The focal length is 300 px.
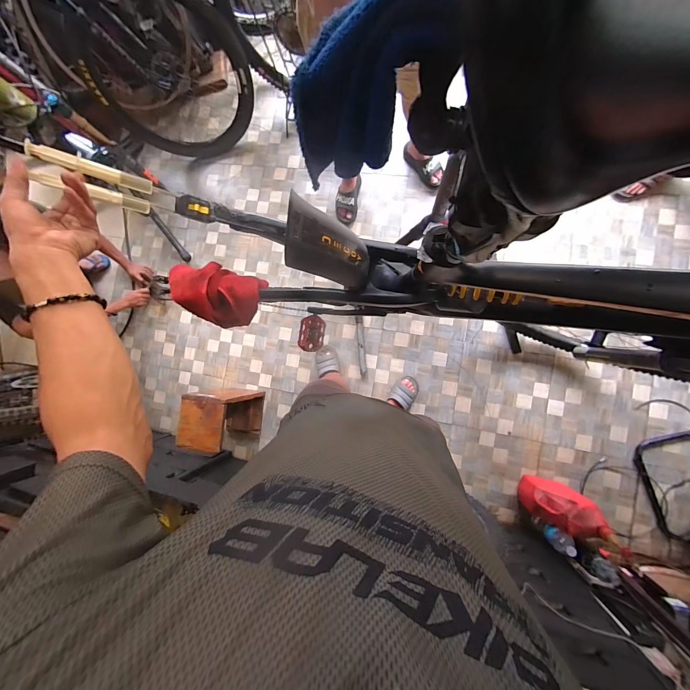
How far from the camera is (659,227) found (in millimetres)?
1325

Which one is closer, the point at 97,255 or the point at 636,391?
the point at 636,391

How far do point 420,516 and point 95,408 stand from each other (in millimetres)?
368

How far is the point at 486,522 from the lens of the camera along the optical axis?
3.595 feet

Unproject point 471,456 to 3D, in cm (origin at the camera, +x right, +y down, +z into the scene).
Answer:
(60.9, 53.4, 144.3)

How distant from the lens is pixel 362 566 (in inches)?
8.61

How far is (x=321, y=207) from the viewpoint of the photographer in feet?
5.66

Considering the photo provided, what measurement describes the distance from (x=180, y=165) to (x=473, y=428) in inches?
87.04

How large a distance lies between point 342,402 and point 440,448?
207 millimetres

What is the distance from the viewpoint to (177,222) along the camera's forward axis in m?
1.78

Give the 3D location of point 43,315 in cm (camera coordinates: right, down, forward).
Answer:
(-36.5, -3.6, 36.4)

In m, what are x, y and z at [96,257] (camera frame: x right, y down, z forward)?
(-1.500, -0.526, 1.815)

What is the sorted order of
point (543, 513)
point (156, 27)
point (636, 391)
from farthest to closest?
1. point (156, 27)
2. point (636, 391)
3. point (543, 513)

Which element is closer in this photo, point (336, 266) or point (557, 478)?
point (336, 266)

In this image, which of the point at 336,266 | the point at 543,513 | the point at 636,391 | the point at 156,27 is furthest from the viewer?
the point at 156,27

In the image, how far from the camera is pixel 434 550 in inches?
9.71

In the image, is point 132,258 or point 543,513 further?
point 132,258

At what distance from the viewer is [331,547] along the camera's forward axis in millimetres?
221

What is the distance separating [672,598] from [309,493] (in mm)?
1620

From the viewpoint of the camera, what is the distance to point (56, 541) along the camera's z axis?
8.29 inches

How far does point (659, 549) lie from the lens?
1277mm

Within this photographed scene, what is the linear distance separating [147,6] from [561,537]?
293.0 centimetres

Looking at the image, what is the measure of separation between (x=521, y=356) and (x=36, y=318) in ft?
5.30
